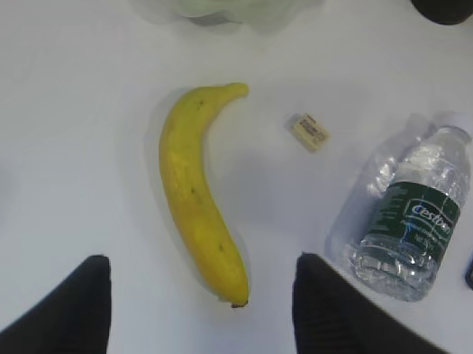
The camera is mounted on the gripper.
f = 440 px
If this image were rotated 180 degrees, on which side of the bottle near column 397, row 257 would the yellow banana be, right or left?
right
In a top-bottom mirrored copy of this photo, which side shows the bottle near column 397, row 257, right or left?
right
